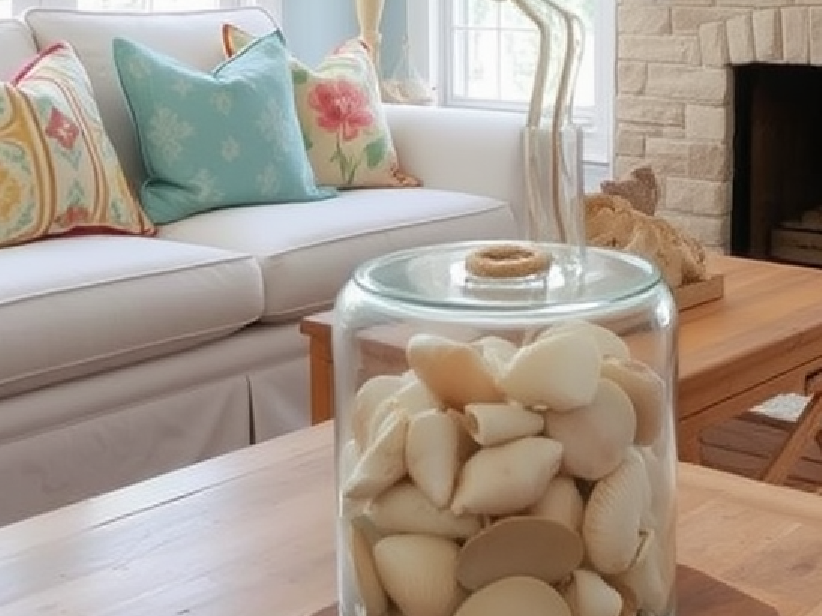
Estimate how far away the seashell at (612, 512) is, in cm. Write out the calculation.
Endpoints: (634, 448), (599, 573)
Physical size ≈ 7.2 cm
Size in the image = sqrt((634 - 599)^2 + (573 - 448)^2) = 130 px
Focal length ≈ 1370 px
Distance = focal length * physical size / size in the image = 1370 * 7.2 / 130 = 75.9 cm
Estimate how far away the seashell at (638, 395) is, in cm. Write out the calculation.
Endpoints: (610, 359), (652, 444)
Physical size ≈ 5.6 cm
Size in the image = sqrt((652 - 610)^2 + (444 - 359)^2) = 95 px
Distance = focal length * physical size / size in the image = 1370 * 5.6 / 95 = 80.8 cm
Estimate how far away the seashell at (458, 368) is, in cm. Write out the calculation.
Endpoints: (425, 335), (480, 403)
Physical size ≈ 4.8 cm
Size in the image = sqrt((480 - 425)^2 + (403 - 335)^2) = 87 px
Distance = focal length * physical size / size in the image = 1370 * 4.8 / 87 = 75.6 cm
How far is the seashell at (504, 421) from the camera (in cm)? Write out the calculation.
Endpoints: (465, 425), (543, 418)
Physical size ≈ 4.2 cm
Size in the image = sqrt((543 - 465)^2 + (425 - 418)^2) = 78 px
Distance = focal length * physical size / size in the image = 1370 * 4.2 / 78 = 73.8 cm
